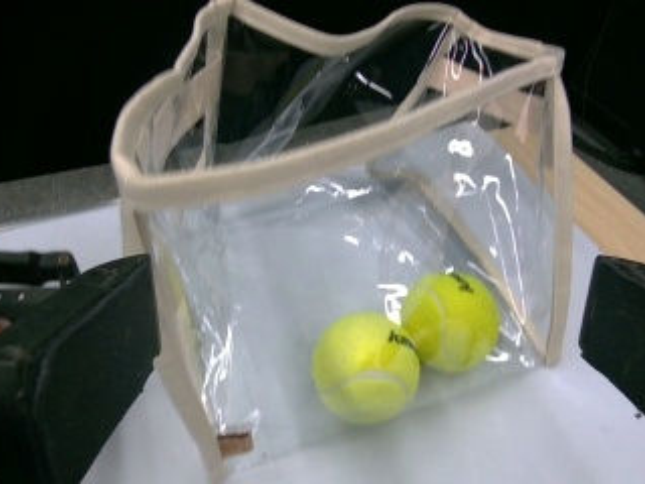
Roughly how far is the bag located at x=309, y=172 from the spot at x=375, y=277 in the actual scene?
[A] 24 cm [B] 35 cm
[A] 24 cm
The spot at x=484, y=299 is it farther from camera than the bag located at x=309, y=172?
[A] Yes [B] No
[A] Yes
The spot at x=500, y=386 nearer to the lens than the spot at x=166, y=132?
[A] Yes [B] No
[B] No
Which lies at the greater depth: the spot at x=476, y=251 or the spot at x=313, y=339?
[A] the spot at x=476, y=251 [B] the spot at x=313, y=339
[A] the spot at x=476, y=251
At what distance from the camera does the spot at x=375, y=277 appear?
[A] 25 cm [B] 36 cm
[B] 36 cm
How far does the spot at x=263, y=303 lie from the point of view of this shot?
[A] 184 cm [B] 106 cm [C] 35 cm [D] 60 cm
[C] 35 cm
